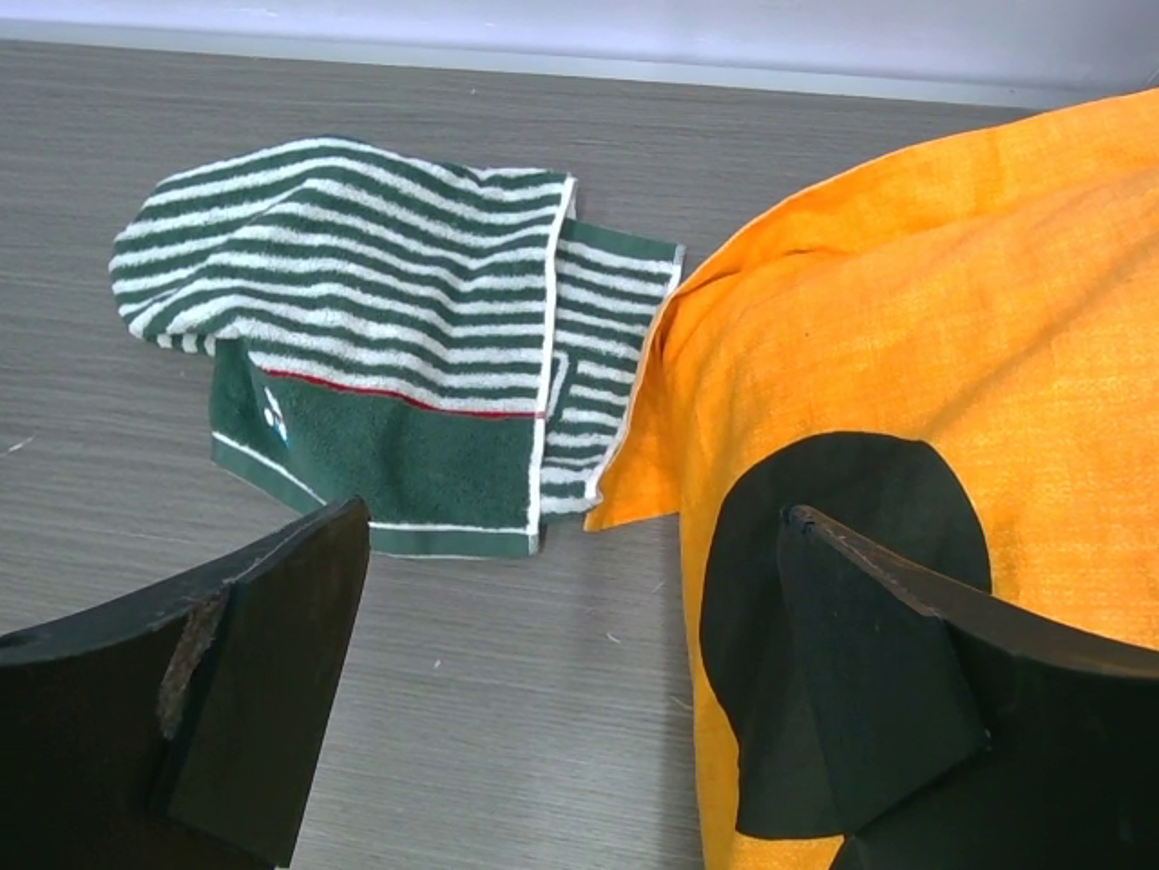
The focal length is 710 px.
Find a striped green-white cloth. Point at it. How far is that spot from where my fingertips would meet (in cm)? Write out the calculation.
Where the fingertips would meet: pixel (569, 520), depth ≈ 14.9 cm
Striped green-white cloth: pixel (421, 334), depth ≈ 40.9 cm
Ahead = object depth - fingertip depth = 40.9 - 14.9 = 26.0 cm
Right of the fingertips ≈ -9.0 cm
Down from the fingertips ≈ -7.5 cm
Total distance = sqrt(ahead^2 + right^2 + down^2) = sqrt(26.0^2 + (-9.0)^2 + (-7.5)^2) = 28.5 cm
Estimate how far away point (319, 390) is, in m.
0.377
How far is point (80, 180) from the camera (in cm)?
51.2
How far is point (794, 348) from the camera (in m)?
0.292
